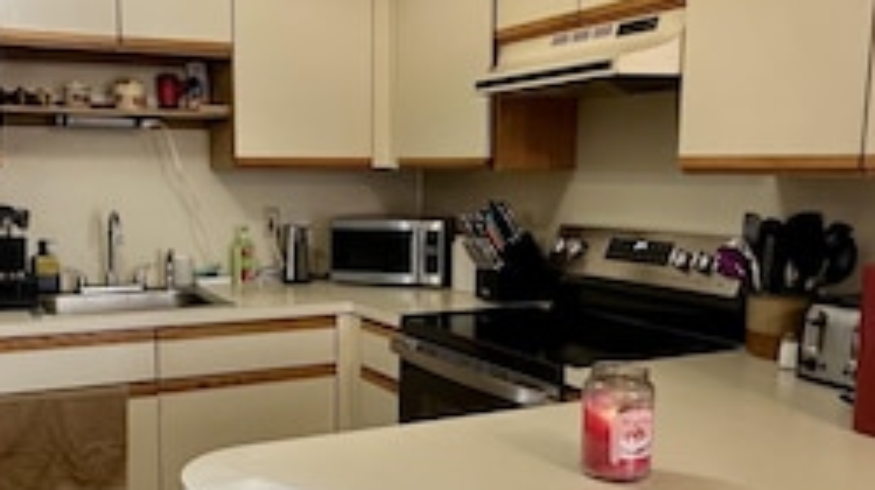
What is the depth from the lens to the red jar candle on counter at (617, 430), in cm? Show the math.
Opposite edges: (619, 362), (617, 483)
True size across the line of sight ≈ 16.8 cm
Size in pixels = sqrt((619 - 617)^2 + (483 - 362)^2) = 121 px
Focal length ≈ 910 px
Depth = focal length * true size / size in pixels = 910 * 16.8 / 121 = 126.3 cm
